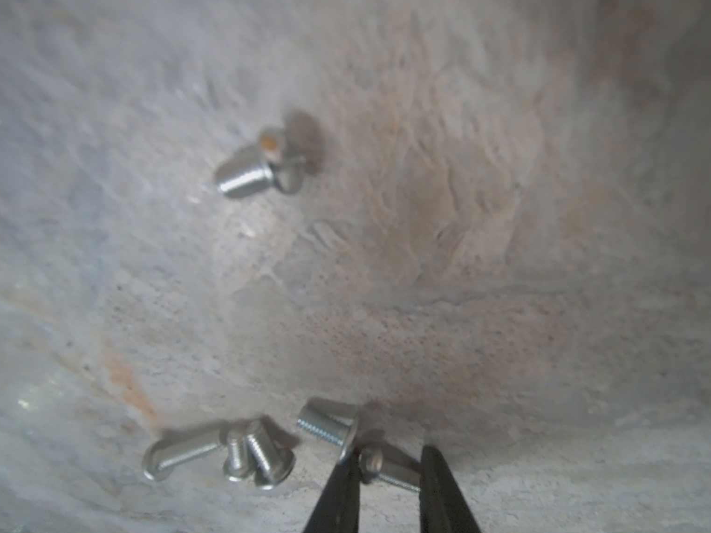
<question>what sideways move puts the gripper in line with the small silver screw located at (165, 456)?</question>
<answer>left 6.3 cm</answer>
